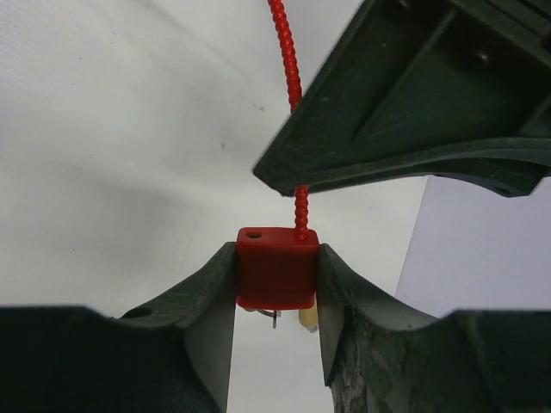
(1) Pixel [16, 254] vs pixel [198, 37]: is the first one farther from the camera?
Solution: nope
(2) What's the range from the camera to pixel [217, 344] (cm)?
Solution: The camera is 9.1 cm from pixel [217, 344].
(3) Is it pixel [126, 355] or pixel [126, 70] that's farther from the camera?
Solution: pixel [126, 70]
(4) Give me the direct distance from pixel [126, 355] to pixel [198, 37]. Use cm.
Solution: roughly 29.7 cm
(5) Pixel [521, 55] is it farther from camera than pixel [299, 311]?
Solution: nope
